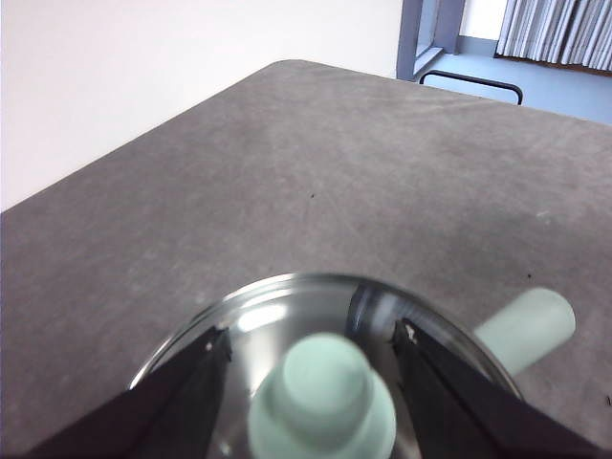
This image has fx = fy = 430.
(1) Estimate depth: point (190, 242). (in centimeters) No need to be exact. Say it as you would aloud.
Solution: Forty-six centimetres.
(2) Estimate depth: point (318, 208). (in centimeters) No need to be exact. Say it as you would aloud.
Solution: Fifty centimetres.
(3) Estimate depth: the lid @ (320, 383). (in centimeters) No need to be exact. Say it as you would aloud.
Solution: Thirteen centimetres.
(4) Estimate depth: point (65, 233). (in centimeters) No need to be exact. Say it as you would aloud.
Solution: Forty-seven centimetres.
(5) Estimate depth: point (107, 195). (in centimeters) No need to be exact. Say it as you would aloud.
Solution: Fifty-two centimetres.
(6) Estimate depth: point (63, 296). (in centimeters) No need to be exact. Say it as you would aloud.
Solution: Forty centimetres.
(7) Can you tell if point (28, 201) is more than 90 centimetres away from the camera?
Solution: Nope.
